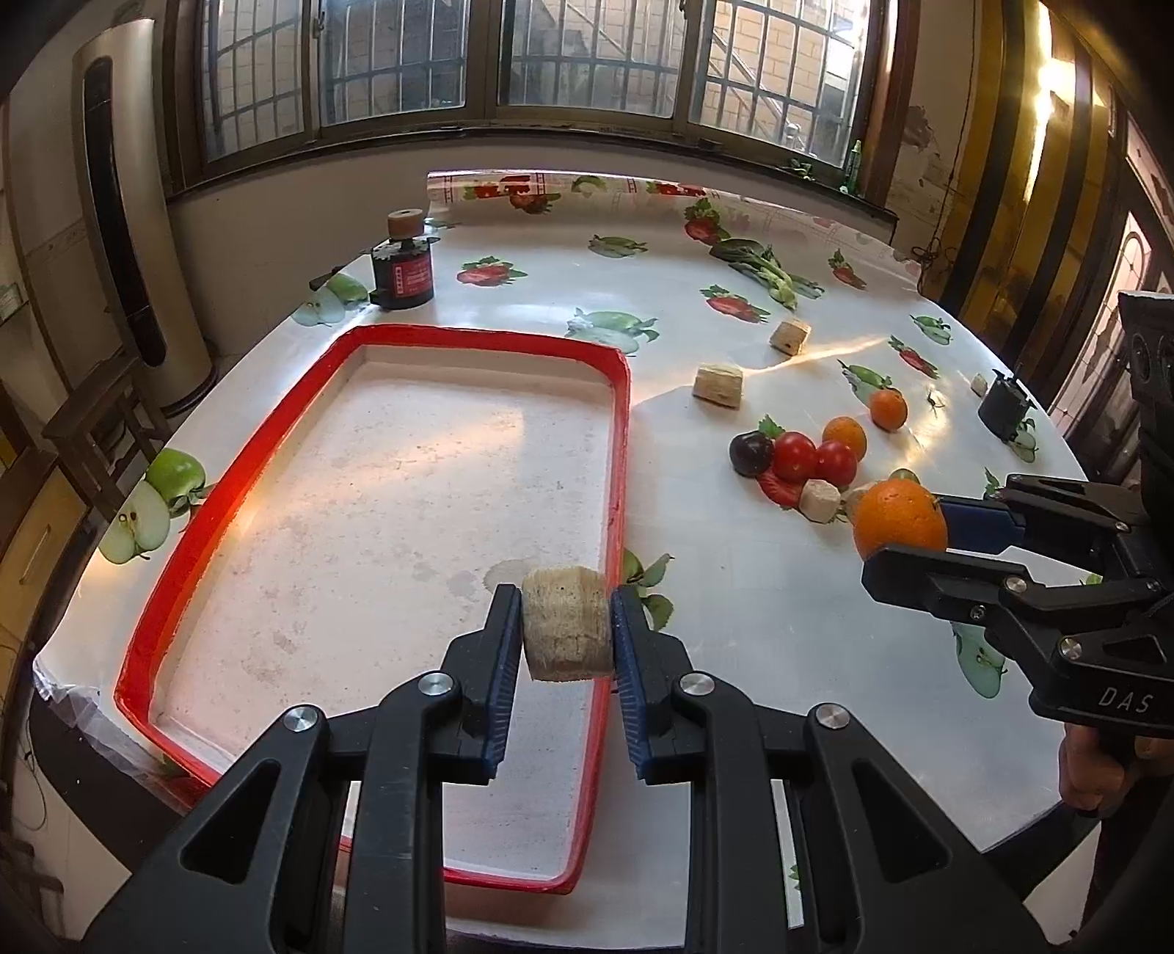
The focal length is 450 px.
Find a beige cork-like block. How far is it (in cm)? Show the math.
Location: (567, 622)
Edges: (562, 567), (571, 681)
Span in the image = √((571 - 562)² + (681 - 567)²) = 114 px
Real span ≈ 2.9 cm
Distance = focal length · real span / span in the image = 450 · 2.9 / 114 = 11.4 cm
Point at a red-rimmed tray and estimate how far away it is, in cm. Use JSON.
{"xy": [185, 547], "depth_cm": 16.4}
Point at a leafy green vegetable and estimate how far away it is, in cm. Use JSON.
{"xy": [764, 268], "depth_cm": 50.4}
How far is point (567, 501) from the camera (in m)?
0.240
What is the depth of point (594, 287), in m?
0.440
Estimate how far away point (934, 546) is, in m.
0.103
